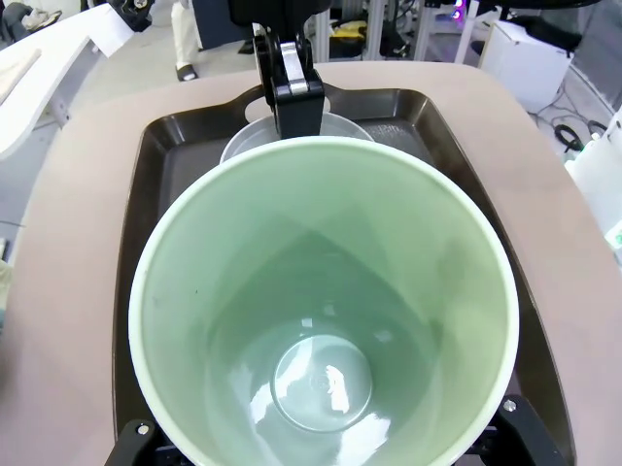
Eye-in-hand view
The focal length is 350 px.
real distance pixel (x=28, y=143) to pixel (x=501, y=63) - 9.3 ft
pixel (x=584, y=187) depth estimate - 1.4 ft
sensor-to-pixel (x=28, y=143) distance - 5.4 ft
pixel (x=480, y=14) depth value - 6.2 ft
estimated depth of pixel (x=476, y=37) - 7.7 ft
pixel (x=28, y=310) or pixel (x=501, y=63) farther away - Pixel (x=501, y=63)
